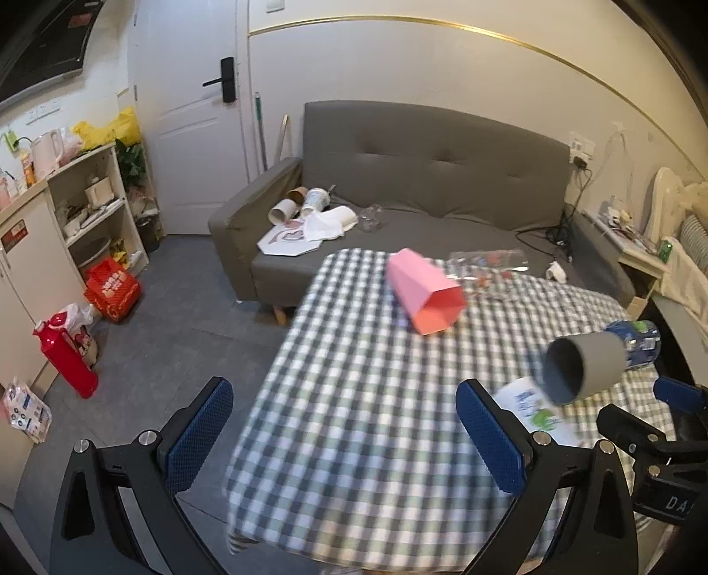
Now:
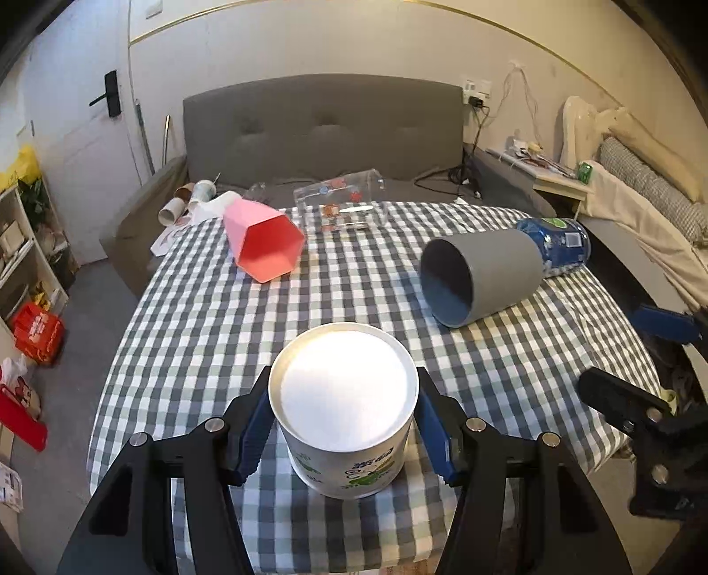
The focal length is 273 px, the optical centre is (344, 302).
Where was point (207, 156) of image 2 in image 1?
[323, 165]
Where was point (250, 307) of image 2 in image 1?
[415, 357]
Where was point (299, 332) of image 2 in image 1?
[456, 388]
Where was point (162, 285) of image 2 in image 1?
[320, 311]
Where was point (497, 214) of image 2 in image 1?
[594, 301]
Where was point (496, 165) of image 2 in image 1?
[589, 231]
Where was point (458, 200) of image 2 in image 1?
[555, 265]
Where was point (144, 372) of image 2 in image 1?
[312, 397]
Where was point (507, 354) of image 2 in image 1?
[585, 429]
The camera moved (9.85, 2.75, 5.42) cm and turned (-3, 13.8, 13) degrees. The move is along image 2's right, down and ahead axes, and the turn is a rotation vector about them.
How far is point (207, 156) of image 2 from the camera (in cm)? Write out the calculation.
Same point in image 1: (323, 165)
Lens distortion: too large to triangulate
Depth by eye ≈ 88.6 cm
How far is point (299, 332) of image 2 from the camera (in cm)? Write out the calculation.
Same point in image 1: (456, 388)
Lens distortion: too large to triangulate
Depth by eye ≈ 21.2 cm
